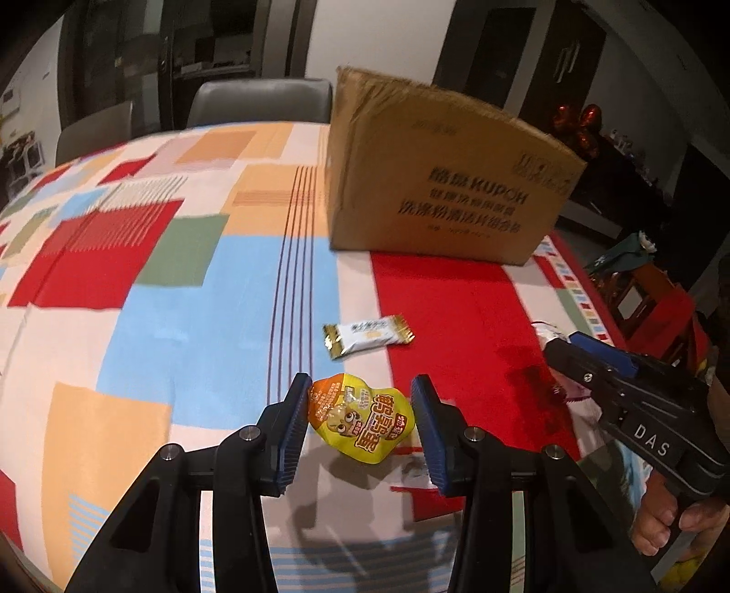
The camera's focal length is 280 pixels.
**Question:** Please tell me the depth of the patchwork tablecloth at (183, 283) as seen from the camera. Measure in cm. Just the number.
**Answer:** 19.9

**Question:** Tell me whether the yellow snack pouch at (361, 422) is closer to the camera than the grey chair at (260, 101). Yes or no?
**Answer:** yes

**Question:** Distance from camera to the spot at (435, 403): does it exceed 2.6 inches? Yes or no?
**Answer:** yes

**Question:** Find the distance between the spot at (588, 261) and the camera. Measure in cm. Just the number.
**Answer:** 200.6

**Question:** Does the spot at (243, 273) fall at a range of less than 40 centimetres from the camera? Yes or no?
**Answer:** yes

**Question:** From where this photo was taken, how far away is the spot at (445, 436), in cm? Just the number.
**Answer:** 7.7

